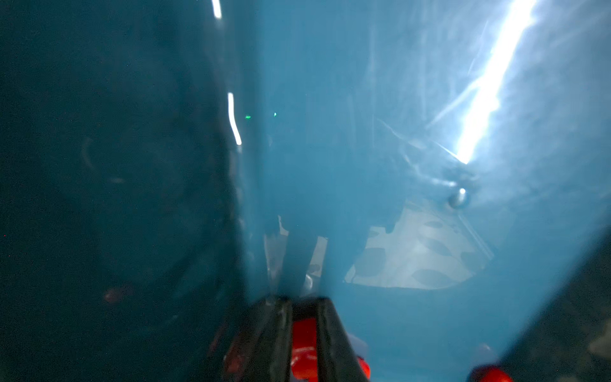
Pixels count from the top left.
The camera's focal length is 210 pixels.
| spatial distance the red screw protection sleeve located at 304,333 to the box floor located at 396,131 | 79 mm |
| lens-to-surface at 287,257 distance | 84 mm |
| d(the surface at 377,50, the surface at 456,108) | 25 mm |
